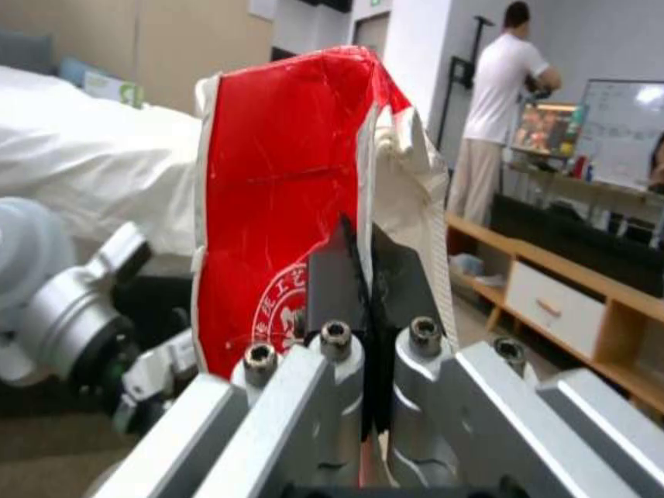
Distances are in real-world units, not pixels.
Distance between the spot at (473, 265) and the spot at (96, 368) please
Tell me briefly. Just about 2.23 m.
Hey, which is nearer the camera, the spot at (639, 302) or the spot at (96, 368)? Tell me briefly. The spot at (96, 368), I think.
For this image, determine the depth of the spot at (602, 83). Tell me briefly. Approximately 4.47 m.
